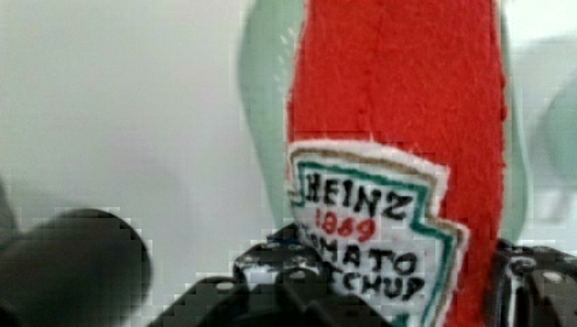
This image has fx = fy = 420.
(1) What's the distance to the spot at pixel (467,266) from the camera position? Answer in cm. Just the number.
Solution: 12.6
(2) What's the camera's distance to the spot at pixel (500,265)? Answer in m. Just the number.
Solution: 0.123
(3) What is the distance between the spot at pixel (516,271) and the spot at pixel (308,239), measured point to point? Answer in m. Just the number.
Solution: 0.059
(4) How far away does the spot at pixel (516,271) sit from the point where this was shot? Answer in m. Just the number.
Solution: 0.117
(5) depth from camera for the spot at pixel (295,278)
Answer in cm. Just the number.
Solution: 10.8
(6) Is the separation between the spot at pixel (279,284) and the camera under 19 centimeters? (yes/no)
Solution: yes
